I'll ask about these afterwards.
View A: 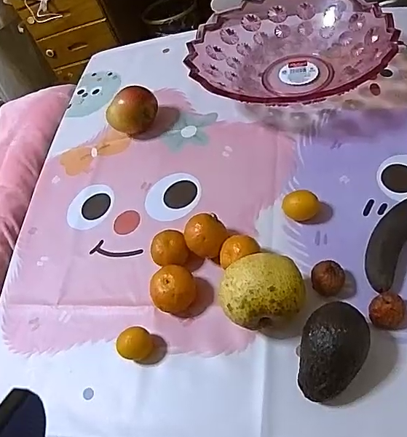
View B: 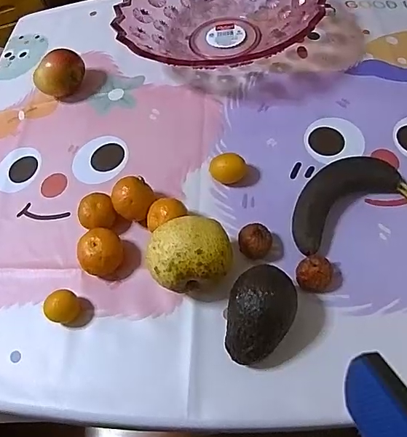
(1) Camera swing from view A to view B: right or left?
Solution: Right
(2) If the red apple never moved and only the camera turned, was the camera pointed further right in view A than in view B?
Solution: No
